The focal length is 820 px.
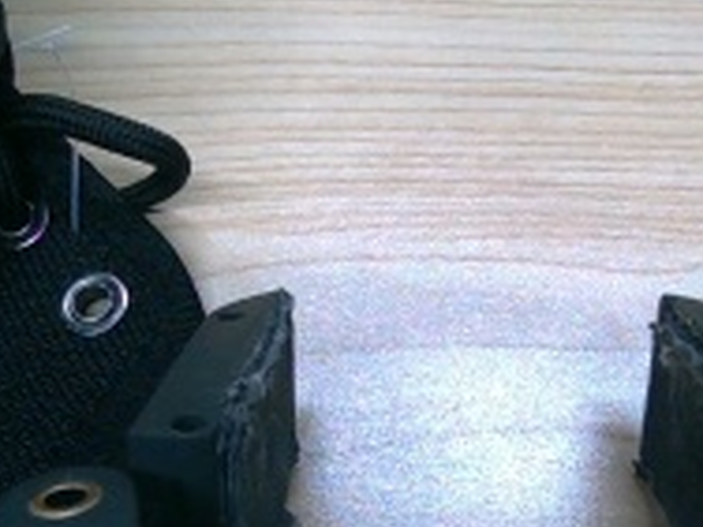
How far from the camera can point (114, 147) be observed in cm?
12.4

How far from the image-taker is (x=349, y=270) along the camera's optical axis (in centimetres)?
13.0

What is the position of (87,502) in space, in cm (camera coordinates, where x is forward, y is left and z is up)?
(6.8, 2.2, -2.0)

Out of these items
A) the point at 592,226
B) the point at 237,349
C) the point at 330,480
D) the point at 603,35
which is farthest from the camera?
the point at 603,35

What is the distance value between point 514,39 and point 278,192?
2.17 inches

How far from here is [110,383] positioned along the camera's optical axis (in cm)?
11.7

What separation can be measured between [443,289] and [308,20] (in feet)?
0.206

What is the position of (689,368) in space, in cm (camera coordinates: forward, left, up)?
(8.3, -3.6, -1.1)

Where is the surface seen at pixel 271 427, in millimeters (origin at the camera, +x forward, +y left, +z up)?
(84, 8, -17)

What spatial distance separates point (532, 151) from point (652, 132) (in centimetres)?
2.2

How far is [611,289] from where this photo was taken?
126 millimetres

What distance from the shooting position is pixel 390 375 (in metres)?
0.121

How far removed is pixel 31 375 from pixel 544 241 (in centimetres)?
8.0

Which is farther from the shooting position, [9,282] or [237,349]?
[9,282]

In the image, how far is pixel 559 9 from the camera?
159 millimetres

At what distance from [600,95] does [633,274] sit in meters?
0.038

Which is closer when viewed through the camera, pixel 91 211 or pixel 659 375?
pixel 659 375

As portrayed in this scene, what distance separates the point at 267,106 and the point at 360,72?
0.018 m

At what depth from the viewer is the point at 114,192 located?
0.131 metres

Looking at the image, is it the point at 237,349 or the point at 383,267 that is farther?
the point at 383,267

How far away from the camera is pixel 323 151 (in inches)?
5.62

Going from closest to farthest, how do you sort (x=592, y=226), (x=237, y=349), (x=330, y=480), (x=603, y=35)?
(x=237, y=349) → (x=330, y=480) → (x=592, y=226) → (x=603, y=35)

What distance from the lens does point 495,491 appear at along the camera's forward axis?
11.1 centimetres
